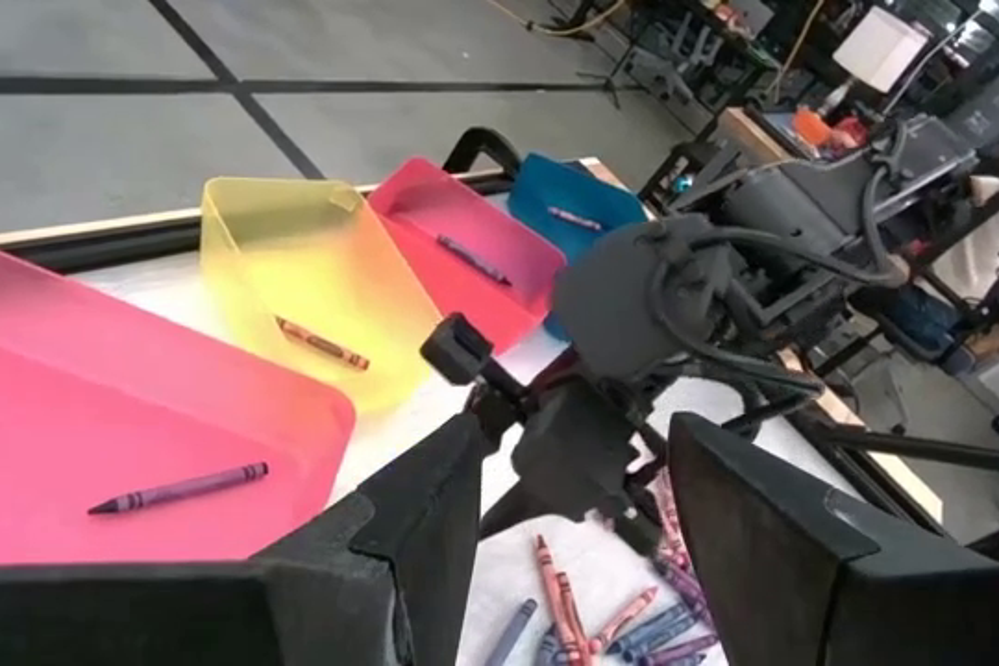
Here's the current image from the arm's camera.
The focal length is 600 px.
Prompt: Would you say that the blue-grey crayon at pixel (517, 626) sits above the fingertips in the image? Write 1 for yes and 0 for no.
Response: 0

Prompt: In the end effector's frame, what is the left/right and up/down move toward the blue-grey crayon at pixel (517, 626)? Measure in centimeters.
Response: left by 1.3cm; down by 26.8cm

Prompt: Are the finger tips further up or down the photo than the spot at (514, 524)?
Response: up

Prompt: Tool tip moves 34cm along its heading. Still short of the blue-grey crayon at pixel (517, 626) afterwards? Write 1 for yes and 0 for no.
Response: 0

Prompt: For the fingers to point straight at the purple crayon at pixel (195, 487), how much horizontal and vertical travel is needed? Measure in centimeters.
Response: left by 20.2cm; down by 14.6cm

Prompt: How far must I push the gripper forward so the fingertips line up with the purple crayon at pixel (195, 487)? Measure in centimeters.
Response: 20.1cm

